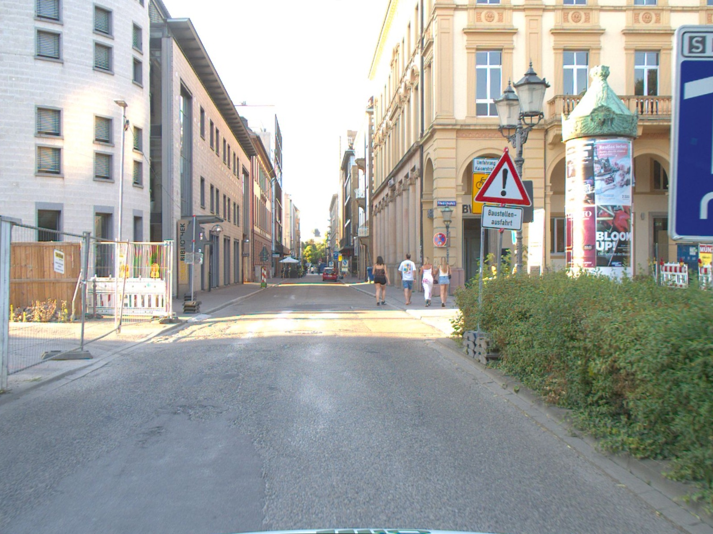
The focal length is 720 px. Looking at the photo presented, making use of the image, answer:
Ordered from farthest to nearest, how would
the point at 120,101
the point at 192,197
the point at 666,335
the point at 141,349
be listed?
the point at 192,197
the point at 120,101
the point at 141,349
the point at 666,335

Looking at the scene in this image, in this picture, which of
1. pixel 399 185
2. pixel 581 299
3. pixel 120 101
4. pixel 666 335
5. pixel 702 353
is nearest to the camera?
pixel 702 353

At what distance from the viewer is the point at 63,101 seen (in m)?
23.5

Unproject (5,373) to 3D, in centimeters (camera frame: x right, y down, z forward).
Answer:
(-416, 120, 843)

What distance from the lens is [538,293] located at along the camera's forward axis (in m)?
9.12

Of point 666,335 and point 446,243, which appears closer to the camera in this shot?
point 666,335

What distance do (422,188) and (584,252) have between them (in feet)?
68.2

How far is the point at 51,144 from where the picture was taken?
23.3m

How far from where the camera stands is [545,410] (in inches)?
298

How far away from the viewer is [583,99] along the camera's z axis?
610 inches

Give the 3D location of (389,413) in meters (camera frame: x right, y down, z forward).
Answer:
(0.34, 1.44, 7.46)

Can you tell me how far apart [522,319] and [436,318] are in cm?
999

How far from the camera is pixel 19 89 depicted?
22.8 metres

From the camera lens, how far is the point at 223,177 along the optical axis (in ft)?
156

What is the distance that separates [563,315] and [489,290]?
2712mm

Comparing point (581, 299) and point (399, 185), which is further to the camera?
point (399, 185)

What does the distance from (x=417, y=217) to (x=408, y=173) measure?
13.3 feet

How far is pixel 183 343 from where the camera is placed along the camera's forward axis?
13760 mm

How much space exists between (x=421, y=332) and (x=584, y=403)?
28.7ft

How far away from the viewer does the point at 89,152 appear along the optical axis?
24.2m

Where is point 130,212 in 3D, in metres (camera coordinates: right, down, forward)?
(-8.22, -1.87, 25.95)

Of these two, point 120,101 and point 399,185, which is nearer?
point 120,101

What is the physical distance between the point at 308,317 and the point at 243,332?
448 cm
